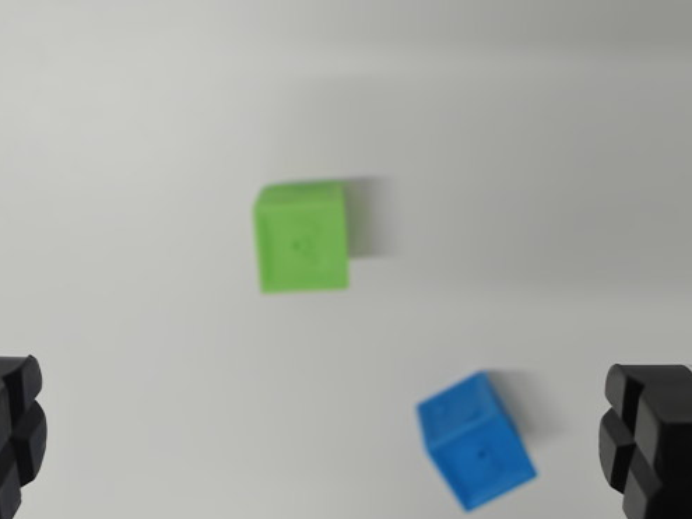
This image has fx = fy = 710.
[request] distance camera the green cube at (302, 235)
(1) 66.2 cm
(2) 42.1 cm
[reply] (2)
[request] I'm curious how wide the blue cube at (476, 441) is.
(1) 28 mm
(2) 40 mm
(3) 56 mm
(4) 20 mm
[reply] (3)
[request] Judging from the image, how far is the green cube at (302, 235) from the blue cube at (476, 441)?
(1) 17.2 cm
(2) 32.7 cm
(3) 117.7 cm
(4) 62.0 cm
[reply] (1)
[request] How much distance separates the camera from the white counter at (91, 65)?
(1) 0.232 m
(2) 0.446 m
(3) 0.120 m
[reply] (2)
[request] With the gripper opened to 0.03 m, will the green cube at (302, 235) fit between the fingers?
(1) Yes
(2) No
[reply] (2)
